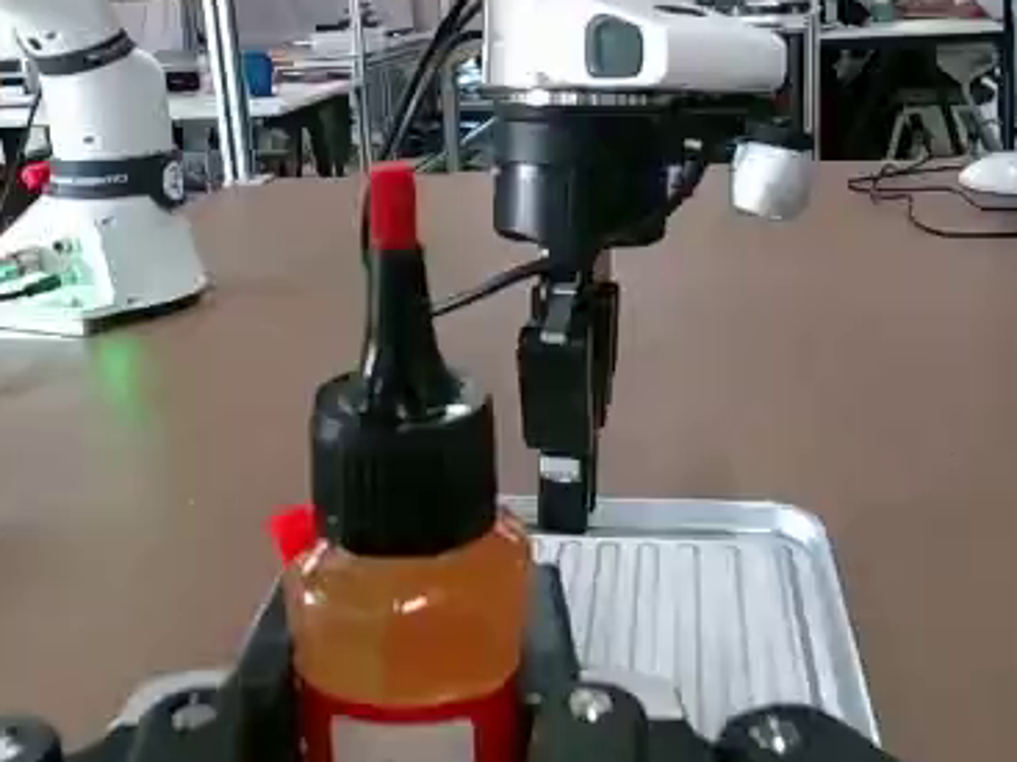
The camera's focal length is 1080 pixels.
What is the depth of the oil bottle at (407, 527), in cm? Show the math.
Actual span ≈ 2.3 cm
Opposite edges: (320, 527), (519, 527)
Span in pixels = 519 - 320 = 199 px
Depth = focal length × actual span / span in pixels = 1080 × 2.3 / 199 = 12.5 cm
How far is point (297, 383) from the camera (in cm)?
81.6
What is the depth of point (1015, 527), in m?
0.551
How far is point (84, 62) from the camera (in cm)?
94.6
